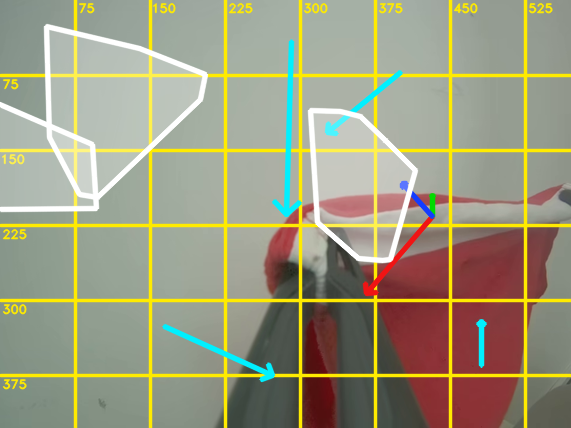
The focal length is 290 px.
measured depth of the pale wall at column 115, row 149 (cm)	25.3
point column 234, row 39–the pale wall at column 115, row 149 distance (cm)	14.8
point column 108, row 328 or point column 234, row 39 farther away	point column 234, row 39
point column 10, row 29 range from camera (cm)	21.6
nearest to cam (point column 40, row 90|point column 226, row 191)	point column 40, row 90
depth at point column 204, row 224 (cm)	28.0
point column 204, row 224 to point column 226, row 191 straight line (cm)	4.0
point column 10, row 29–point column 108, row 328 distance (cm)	22.8
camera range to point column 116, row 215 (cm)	24.1
